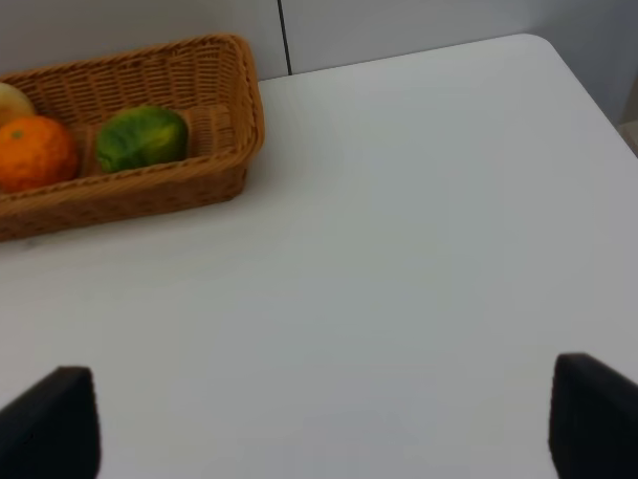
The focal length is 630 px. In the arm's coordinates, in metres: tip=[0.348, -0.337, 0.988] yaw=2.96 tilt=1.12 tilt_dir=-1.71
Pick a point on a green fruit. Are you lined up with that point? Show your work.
Green fruit: at (140, 137)
Spot straight below the gripper: below the image
Error right in the image ≈ -0.158 m
Error up in the image ≈ 0.351 m
Image right, in the arm's axes = (cos(yaw), sin(yaw)) = (cos(2.96), sin(2.96)) = (-0.984, 0.181)
Image up, in the arm's axes = (-sin(yaw), cos(yaw)) = (-0.181, -0.984)
Move = error right × image right + error up × image up = -0.158 × (-0.984, 0.181) + 0.351 × (-0.181, -0.984) = (0.092, -0.374) m
Target = tip + move = (0.348, -0.337) + (0.092, -0.374) = (0.440, -0.711) m
Distance to move = √(0.092² + (-0.374)²) = 0.385 m
Lined up (within 0.02 m)? 0.385 ≥ 0.02, so no
